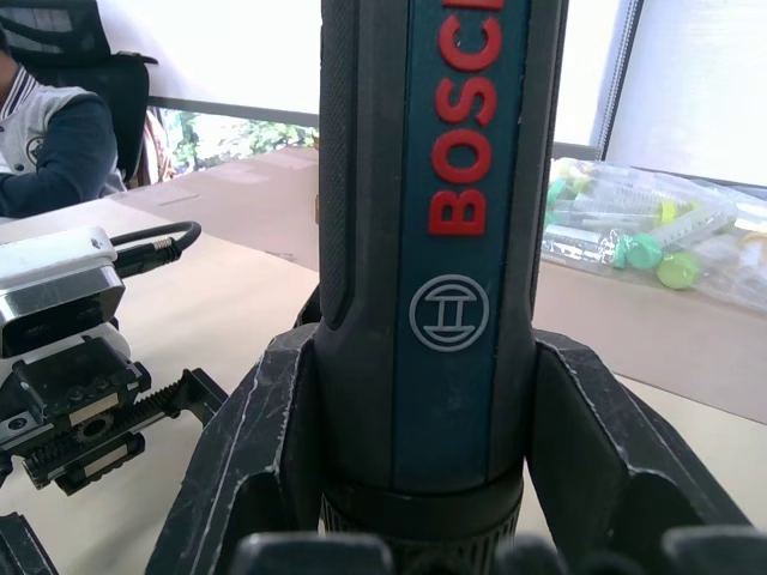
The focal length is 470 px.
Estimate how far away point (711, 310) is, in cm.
38.3
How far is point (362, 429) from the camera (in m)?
0.073
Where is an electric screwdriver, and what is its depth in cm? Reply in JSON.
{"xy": [438, 96], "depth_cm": 5.8}
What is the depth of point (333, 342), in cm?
7.3
